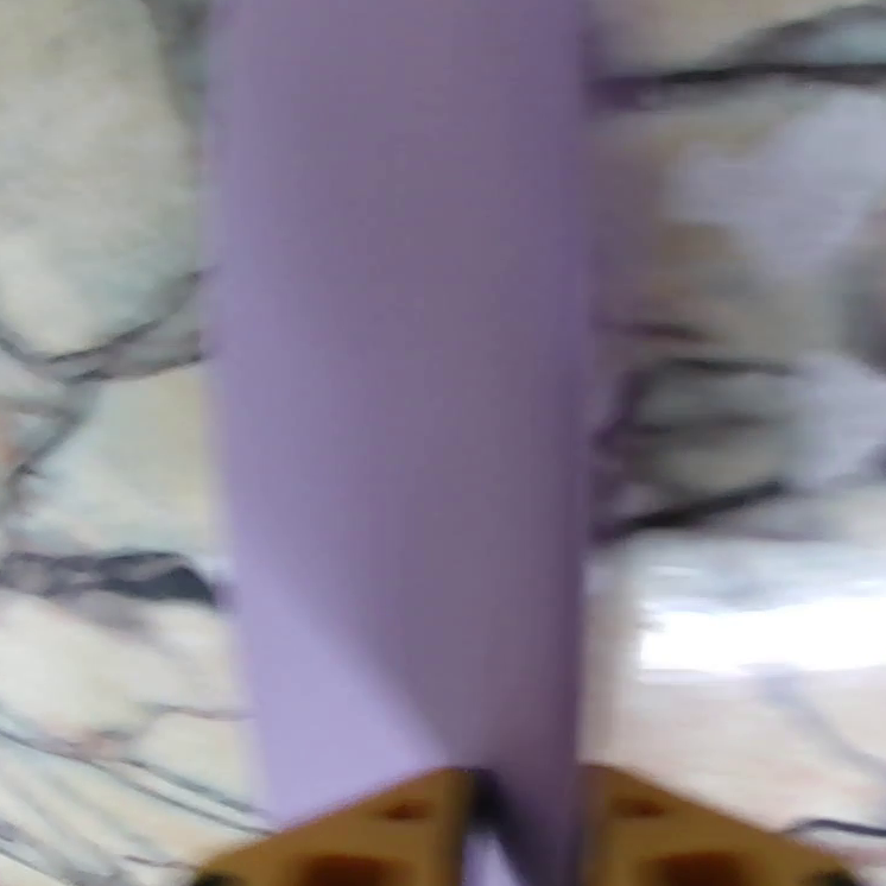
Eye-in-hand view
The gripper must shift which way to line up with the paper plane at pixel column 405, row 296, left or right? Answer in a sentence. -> To line up with the paper plane at pixel column 405, row 296, the gripper must shift left.
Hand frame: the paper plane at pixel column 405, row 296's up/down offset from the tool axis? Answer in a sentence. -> The up/down move of the end effector in its own frame that lines it up with the paper plane at pixel column 405, row 296 is 0.042 metres up.
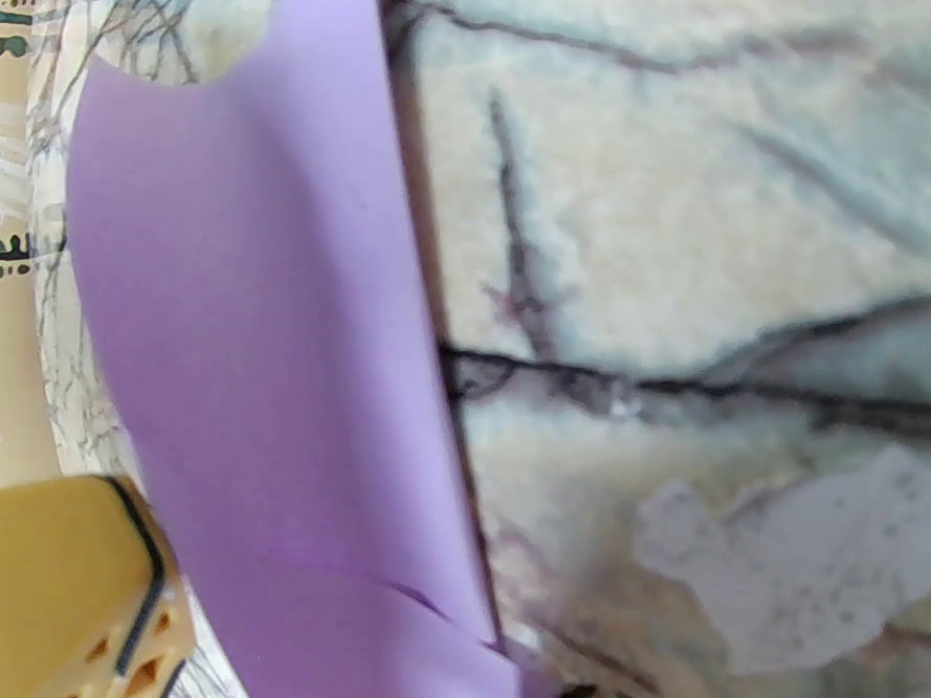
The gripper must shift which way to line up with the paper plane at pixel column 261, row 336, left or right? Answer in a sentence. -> To line up with the paper plane at pixel column 261, row 336, the gripper must shift left.
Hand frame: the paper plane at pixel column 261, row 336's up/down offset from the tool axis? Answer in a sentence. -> The up/down move of the end effector in its own frame that lines it up with the paper plane at pixel column 261, row 336 is 0.032 metres up.
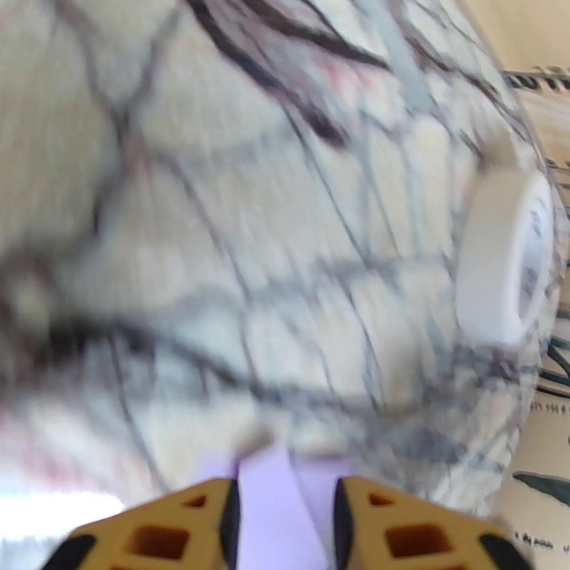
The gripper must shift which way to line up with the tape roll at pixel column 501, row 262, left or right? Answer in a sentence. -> To line up with the tape roll at pixel column 501, row 262, the gripper must shift right.
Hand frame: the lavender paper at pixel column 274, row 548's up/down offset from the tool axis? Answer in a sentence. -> The up/down move of the end effector in its own frame that lines it up with the lavender paper at pixel column 274, row 548 is 0.114 metres down.
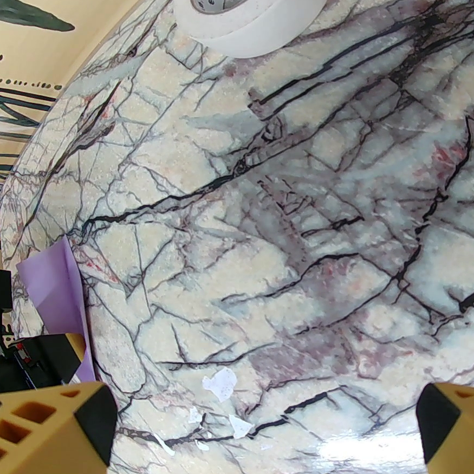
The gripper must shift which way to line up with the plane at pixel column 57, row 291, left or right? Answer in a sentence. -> To line up with the plane at pixel column 57, row 291, the gripper must shift left.
